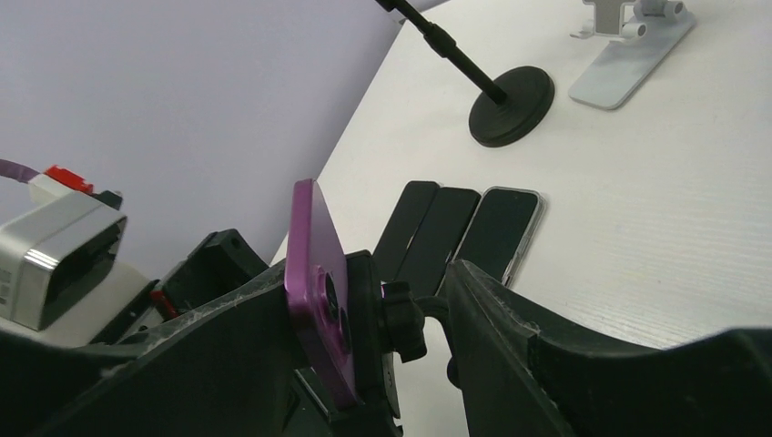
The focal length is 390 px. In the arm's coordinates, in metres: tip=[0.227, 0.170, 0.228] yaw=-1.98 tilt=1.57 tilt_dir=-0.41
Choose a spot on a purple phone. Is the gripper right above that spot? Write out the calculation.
Purple phone: at (314, 268)
Going straight down, the gripper lands at: (376, 264)
Offset right in the picture ≈ 0.007 m, after correcting for the viewing angle (in raw pixels, the point is left of the landing spot)
Offset up in the picture ≈ -0.018 m
Picture right, in the arm's axes = (cos(yaw), sin(yaw)) = (cos(-1.98), sin(-1.98)) = (-0.398, -0.917)
Picture up, in the arm's axes = (-sin(yaw), cos(yaw)) = (0.917, -0.398)
Move = offset right * picture right + offset up * picture up = 0.007 * (-0.398, -0.917) + (-0.018) * (0.917, -0.398) = (-0.019, 0.001) m
New position = tip + move = (0.227, 0.170) + (-0.019, 0.001) = (0.208, 0.171) m
Length of the move = sqrt((-0.019)^2 + 0.001^2) = 0.019 m
Lined up (within 0.02 m)? 0.019 < 0.02, so yes
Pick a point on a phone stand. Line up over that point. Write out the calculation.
Phone stand: at (617, 84)
Going straight down, the gripper lands at: (376, 264)
Offset right in the picture ≈ 0.103 m
Offset up in the picture ≈ 0.264 m
Picture right, in the arm's axes = (cos(yaw), sin(yaw)) = (cos(-1.98), sin(-1.98)) = (-0.398, -0.917)
Picture up, in the arm's axes = (-sin(yaw), cos(yaw)) = (0.917, -0.398)
Move = offset right * picture right + offset up * picture up = 0.103 * (-0.398, -0.917) + 0.264 * (0.917, -0.398) = (0.201, -0.200) m
New position = tip + move = (0.227, 0.170) + (0.201, -0.200) = (0.428, -0.030) m
Length of the move = sqrt(0.201^2 + (-0.200)^2) = 0.284 m
Lined up before moving (within 0.02 m)? 0.284 >= 0.02, so no
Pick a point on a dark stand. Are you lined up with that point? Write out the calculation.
Dark stand: at (512, 104)
Going straight down, the gripper lands at: (376, 264)
Offset right in the picture ≈ 0.005 m
Offset up in the picture ≈ 0.319 m
Picture right, in the arm's axes = (cos(yaw), sin(yaw)) = (cos(-1.98), sin(-1.98)) = (-0.398, -0.917)
Picture up, in the arm's axes = (-sin(yaw), cos(yaw)) = (0.917, -0.398)
Move = offset right * picture right + offset up * picture up = 0.005 * (-0.398, -0.917) + 0.319 * (0.917, -0.398) = (0.291, -0.132) m
New position = tip + move = (0.227, 0.170) + (0.291, -0.132) = (0.518, 0.038) m
Length of the move = sqrt(0.291^2 + (-0.132)^2) = 0.320 m
Lined up (within 0.02 m)? 0.320 >= 0.02, so no
